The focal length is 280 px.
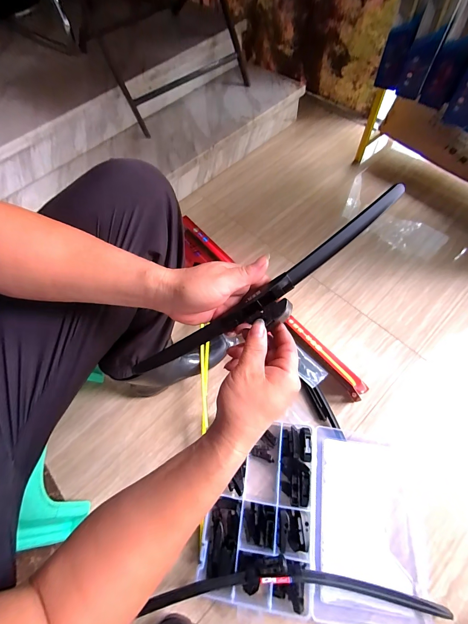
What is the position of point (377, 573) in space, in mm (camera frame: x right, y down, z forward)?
(256, 466, 497)

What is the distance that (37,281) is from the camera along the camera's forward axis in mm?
288

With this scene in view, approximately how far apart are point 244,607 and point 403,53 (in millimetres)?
1241

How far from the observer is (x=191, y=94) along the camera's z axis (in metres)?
1.075

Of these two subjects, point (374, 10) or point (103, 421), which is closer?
point (103, 421)

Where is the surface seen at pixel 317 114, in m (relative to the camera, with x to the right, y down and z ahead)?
(0.373, -0.880, 1.244)

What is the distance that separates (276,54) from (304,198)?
2.861 feet

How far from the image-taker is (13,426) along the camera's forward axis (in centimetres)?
33.2

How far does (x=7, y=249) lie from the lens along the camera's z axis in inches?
10.94

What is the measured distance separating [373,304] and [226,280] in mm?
614

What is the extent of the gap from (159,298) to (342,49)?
1.425m

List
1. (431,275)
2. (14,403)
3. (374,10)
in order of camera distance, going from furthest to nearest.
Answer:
(374,10) → (431,275) → (14,403)

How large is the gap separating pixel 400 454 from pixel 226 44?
1.432 metres

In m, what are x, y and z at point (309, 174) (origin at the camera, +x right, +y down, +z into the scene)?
(0.279, -0.508, 1.036)

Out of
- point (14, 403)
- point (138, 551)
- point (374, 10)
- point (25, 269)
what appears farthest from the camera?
point (374, 10)

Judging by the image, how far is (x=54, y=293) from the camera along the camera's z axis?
0.304m

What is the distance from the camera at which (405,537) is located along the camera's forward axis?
532mm

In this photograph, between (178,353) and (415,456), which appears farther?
(415,456)

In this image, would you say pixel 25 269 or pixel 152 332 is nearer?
pixel 25 269

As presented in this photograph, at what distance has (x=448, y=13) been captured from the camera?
0.609 meters

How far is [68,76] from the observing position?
0.949 metres

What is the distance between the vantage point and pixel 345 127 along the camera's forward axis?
1.150 metres

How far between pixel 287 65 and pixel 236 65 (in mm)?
356
